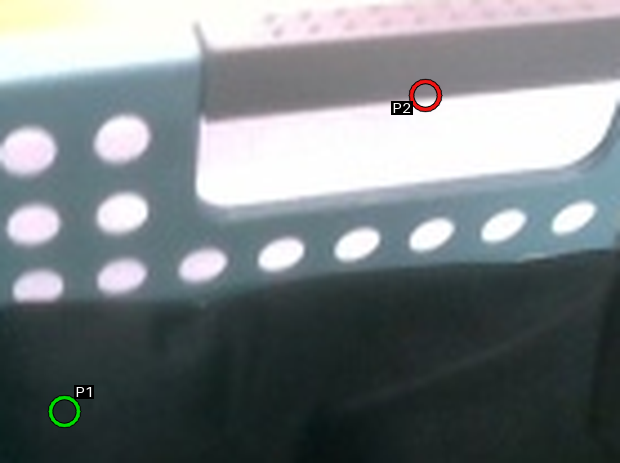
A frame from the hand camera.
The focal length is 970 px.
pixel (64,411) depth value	12.8 centimeters
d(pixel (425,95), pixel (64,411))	8.2 centimeters
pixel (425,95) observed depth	16.9 centimeters
